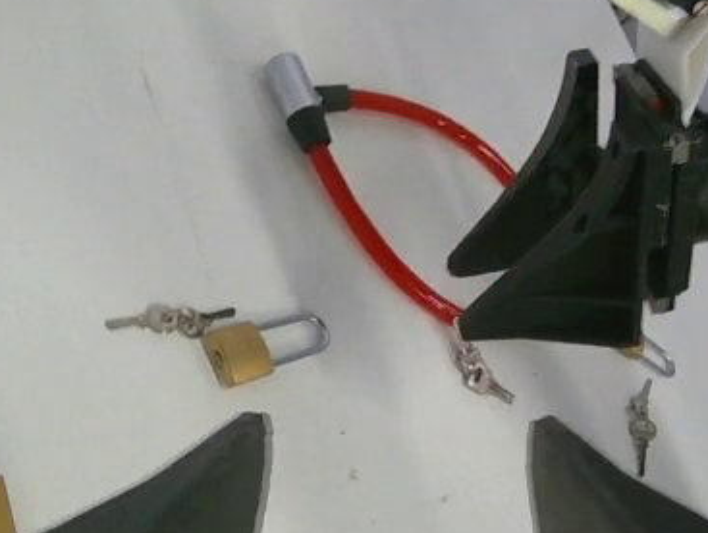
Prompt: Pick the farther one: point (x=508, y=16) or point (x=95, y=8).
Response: point (x=508, y=16)

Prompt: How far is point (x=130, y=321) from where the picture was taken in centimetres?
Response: 36.9 centimeters

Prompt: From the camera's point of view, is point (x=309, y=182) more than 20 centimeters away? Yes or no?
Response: yes

